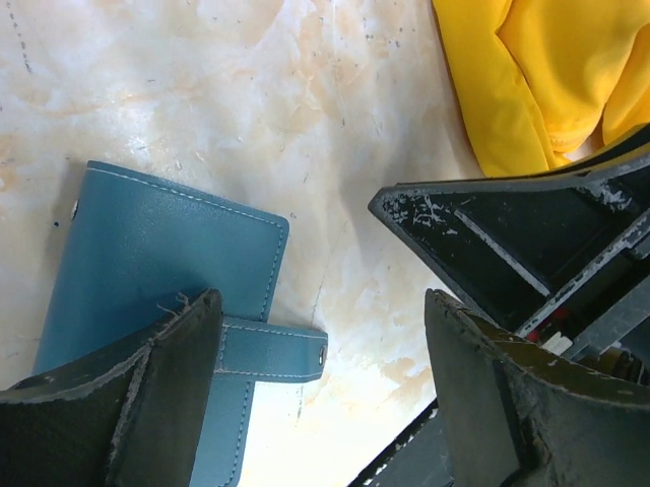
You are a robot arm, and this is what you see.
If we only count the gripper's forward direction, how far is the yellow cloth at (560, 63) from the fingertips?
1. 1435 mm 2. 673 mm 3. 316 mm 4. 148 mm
4

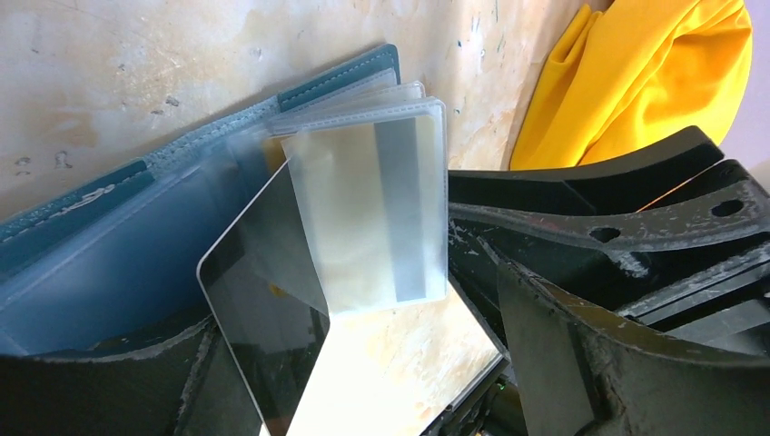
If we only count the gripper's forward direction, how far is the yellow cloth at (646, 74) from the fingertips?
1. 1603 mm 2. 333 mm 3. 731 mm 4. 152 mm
4

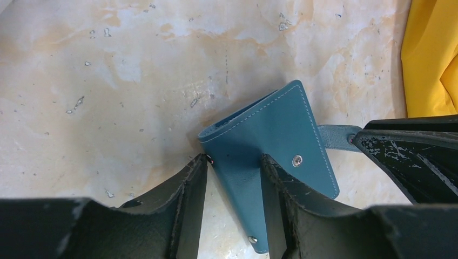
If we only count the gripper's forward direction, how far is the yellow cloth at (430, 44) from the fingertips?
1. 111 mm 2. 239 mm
1

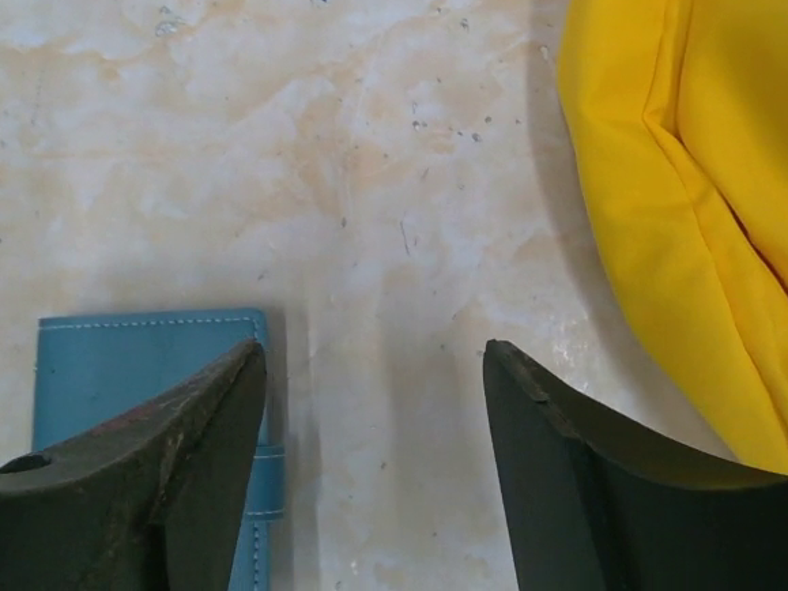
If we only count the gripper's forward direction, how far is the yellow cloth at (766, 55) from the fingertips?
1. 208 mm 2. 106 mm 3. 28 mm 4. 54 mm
4

